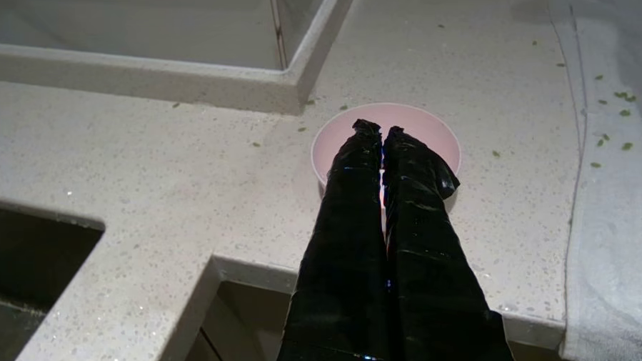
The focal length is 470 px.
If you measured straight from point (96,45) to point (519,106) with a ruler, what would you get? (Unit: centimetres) 46.0 cm
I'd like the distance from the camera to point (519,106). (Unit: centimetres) 48.6 cm
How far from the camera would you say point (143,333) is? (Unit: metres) 0.354 m
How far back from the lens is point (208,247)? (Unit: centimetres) 39.9 cm
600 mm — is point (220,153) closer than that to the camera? Yes
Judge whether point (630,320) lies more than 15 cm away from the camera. Yes
